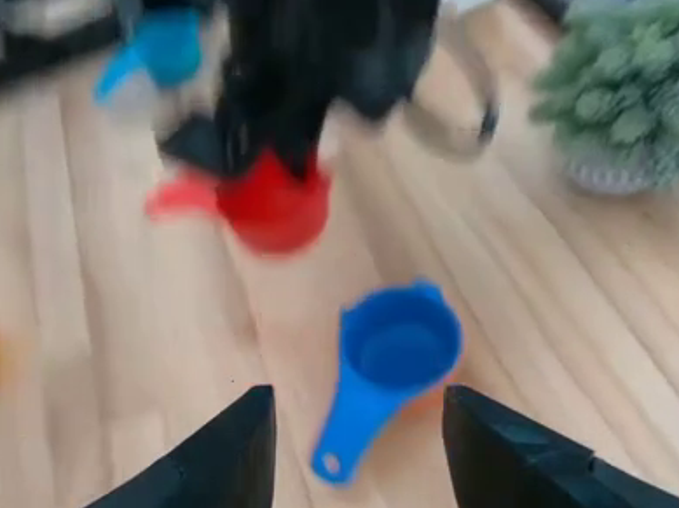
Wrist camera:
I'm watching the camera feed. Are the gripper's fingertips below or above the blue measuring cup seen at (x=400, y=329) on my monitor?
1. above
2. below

2.

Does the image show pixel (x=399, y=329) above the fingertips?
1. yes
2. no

1.

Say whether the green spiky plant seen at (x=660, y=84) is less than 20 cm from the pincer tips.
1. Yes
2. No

2.

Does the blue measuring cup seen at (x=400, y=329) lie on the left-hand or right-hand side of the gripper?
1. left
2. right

2.

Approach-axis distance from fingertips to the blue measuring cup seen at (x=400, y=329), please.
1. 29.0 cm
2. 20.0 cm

1.

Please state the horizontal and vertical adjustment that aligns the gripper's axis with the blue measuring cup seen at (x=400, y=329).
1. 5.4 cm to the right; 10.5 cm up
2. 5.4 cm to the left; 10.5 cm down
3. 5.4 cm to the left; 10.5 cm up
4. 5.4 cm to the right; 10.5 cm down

4.

